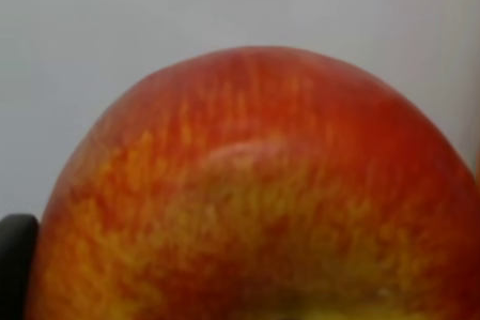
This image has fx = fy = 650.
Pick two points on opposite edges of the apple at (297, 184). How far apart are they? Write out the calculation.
Actual size ≈ 6.3 cm
Edges: (57, 184), (474, 184)
Apparent size = 474 - 57 = 417 px
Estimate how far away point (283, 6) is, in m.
0.24
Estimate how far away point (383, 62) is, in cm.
24.8
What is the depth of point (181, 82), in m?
0.10
